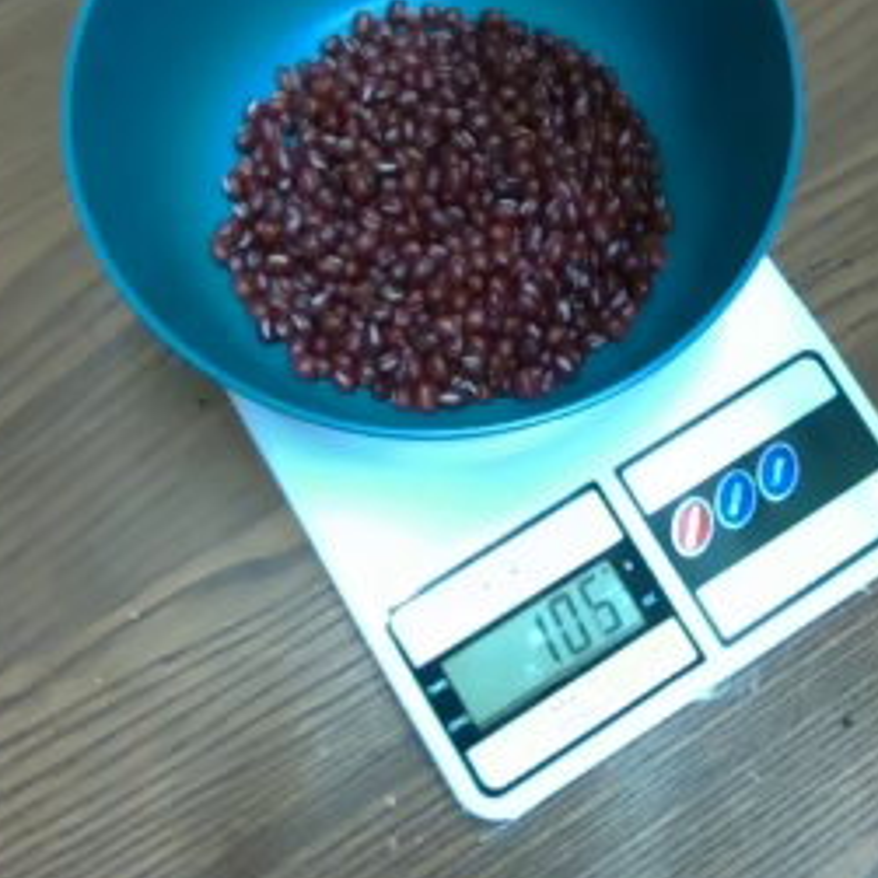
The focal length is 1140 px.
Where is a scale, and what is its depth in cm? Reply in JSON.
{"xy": [582, 557], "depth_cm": 30.9}
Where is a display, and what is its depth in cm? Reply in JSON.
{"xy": [564, 627], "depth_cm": 30.5}
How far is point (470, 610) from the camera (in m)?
0.303
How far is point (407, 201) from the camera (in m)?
0.303
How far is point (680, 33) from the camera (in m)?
0.305
